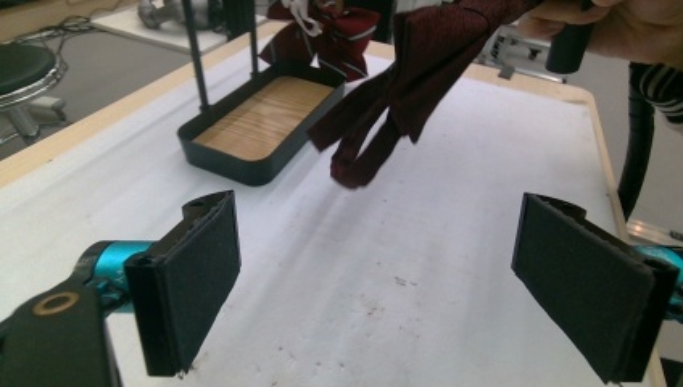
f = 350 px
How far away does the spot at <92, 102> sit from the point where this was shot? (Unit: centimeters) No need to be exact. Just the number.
154

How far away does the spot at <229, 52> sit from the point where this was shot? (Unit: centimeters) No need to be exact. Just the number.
57

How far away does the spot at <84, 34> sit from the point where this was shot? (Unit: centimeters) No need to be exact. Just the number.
205

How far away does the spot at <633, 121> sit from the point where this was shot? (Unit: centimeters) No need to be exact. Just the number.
36

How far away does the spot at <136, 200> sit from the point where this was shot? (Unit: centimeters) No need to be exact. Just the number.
29

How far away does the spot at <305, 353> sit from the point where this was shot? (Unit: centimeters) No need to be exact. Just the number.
21

